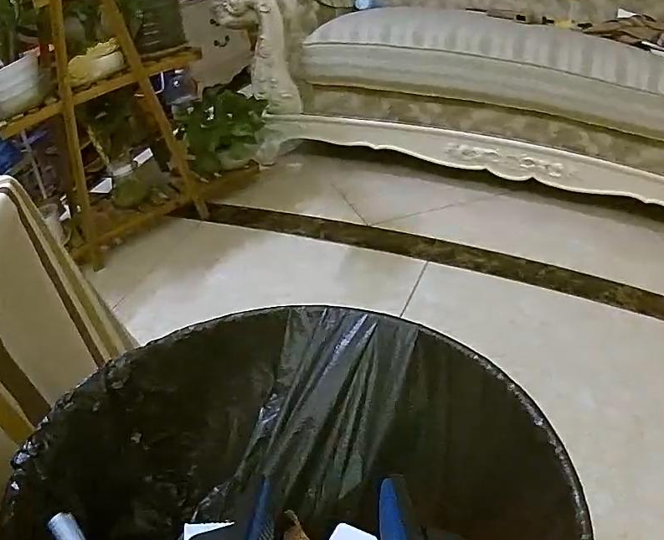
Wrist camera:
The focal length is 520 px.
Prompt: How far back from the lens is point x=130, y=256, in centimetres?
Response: Its depth is about 137.6 cm.

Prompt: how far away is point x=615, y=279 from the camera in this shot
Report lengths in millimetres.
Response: Depth: 1144 mm.

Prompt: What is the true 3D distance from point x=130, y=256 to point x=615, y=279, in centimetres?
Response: Approximately 128.2 cm.

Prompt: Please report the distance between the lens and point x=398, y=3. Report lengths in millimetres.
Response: Its depth is about 1767 mm.

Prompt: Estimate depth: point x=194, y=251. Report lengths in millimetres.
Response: Roughly 1359 mm.

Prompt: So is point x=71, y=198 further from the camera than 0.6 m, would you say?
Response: Yes.

